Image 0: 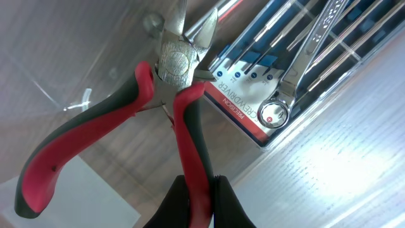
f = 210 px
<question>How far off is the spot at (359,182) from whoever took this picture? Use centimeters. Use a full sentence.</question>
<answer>Looking through the camera, the spot at (359,182) is about 16.0 cm away.</answer>
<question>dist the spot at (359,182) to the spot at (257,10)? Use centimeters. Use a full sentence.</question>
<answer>Measured point to point, the spot at (359,182) and the spot at (257,10) are 15.4 cm apart.</answer>
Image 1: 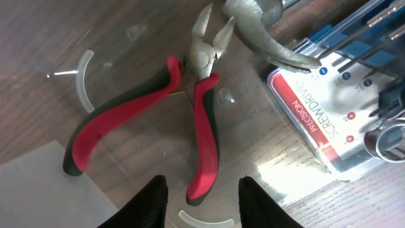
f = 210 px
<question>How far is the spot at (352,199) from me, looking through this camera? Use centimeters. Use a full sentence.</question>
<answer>The camera is separated from the spot at (352,199) by 13.1 cm.</answer>
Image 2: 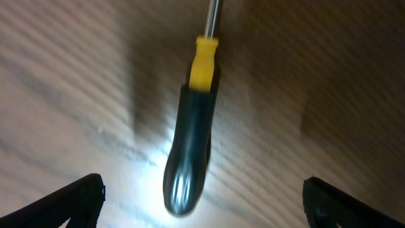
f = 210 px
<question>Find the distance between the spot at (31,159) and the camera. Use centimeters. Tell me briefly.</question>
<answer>The depth of the spot at (31,159) is 13.2 cm.</answer>
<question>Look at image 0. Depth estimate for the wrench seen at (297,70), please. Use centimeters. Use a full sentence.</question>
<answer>Seen from the camera, the wrench seen at (297,70) lies at a depth of 14.2 cm.</answer>
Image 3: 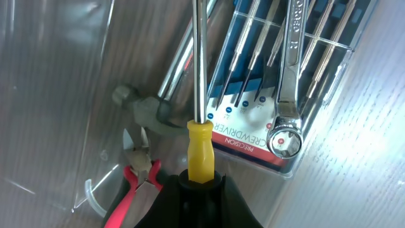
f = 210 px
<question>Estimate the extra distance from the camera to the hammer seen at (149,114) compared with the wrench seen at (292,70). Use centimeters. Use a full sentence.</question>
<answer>Seen from the camera, the hammer seen at (149,114) lies further off than the wrench seen at (292,70) by about 2.1 cm.</answer>
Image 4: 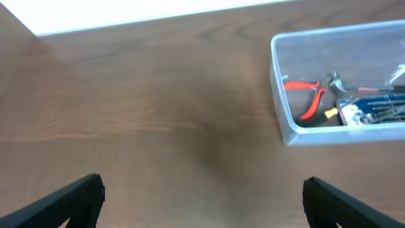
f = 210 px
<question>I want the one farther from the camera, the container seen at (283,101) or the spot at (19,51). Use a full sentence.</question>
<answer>Of the two, the container seen at (283,101) and the spot at (19,51), the farther is the spot at (19,51).</answer>
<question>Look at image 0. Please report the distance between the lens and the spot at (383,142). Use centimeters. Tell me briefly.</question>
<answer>The spot at (383,142) is at a depth of 15.2 cm.</answer>
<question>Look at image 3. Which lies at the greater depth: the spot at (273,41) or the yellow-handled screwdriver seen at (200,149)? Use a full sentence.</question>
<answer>Seen from the camera, of the spot at (273,41) and the yellow-handled screwdriver seen at (200,149) the further one is the spot at (273,41).</answer>
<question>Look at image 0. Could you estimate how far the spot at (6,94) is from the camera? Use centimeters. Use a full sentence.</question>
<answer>Along the camera's viewing axis, the spot at (6,94) is 20.5 cm out.</answer>
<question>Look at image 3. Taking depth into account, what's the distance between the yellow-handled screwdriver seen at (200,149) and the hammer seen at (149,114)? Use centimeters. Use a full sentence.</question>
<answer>The vector from the yellow-handled screwdriver seen at (200,149) to the hammer seen at (149,114) has a length of 7.5 cm.</answer>
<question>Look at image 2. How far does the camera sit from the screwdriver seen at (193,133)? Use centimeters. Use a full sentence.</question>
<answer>From where the picture was taken, the screwdriver seen at (193,133) is about 10.3 cm away.</answer>
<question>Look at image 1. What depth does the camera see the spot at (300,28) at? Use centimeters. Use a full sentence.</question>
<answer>The distance between the lens and the spot at (300,28) is 10.9 cm.</answer>
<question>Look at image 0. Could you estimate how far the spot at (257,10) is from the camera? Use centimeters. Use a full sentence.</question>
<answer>From where the picture was taken, the spot at (257,10) is about 14.9 cm away.</answer>
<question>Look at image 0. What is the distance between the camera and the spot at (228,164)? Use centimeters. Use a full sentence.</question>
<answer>The range from the camera to the spot at (228,164) is 17.6 cm.</answer>
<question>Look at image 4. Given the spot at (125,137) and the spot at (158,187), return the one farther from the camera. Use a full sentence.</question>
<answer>Ranking the spot at (125,137) and the spot at (158,187) by depth, the farther comes out as the spot at (125,137).</answer>
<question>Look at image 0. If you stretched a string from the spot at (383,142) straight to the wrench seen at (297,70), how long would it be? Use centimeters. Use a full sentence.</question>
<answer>The distance separating the spot at (383,142) and the wrench seen at (297,70) is roughly 8.6 cm.</answer>
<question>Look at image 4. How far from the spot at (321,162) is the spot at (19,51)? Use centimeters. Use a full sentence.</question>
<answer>Taking depth into account, the spot at (19,51) and the spot at (321,162) are 79.9 cm apart.</answer>
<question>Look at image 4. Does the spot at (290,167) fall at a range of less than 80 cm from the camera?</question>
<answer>yes</answer>
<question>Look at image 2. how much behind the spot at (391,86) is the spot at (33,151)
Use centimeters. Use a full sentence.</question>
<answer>From the viewpoint, the spot at (33,151) is farther than the spot at (391,86) by approximately 2.3 cm.</answer>
